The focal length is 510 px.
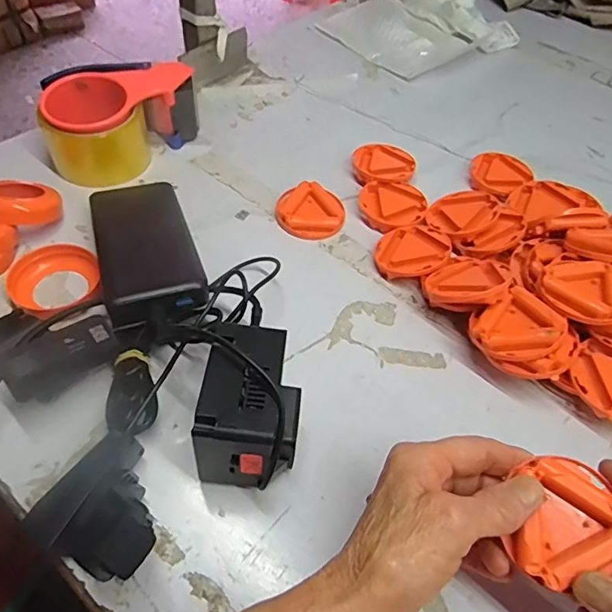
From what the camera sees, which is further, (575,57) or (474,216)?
(575,57)

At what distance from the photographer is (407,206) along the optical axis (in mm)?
483

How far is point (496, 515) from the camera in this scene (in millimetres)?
235

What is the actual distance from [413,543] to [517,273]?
28.2cm

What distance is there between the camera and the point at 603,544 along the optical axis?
24.7cm

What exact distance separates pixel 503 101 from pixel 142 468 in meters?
0.605

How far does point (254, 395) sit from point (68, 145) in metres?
0.333

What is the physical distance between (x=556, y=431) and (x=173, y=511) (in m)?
0.266

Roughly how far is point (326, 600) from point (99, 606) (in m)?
0.135

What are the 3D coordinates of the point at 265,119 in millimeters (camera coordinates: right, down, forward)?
(-47, -214, 581)

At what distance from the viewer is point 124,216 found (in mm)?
421

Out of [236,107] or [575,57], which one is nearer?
[236,107]

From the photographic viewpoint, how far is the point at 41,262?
40.8cm

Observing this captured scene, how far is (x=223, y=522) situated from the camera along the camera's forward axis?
30.5 centimetres

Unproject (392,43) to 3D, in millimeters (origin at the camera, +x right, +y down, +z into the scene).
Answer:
(121, -367, 708)

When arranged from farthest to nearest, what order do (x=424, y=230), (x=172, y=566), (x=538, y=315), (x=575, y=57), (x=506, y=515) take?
(x=575, y=57)
(x=424, y=230)
(x=538, y=315)
(x=172, y=566)
(x=506, y=515)

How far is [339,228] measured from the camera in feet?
1.543

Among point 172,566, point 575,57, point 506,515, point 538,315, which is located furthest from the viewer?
point 575,57

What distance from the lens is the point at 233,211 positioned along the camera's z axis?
0.478m

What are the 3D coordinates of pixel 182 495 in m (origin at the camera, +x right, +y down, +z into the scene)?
(-0.076, 0.117, 0.312)

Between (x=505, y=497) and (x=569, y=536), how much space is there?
4.6cm

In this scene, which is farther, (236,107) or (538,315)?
(236,107)

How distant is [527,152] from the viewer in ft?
1.903
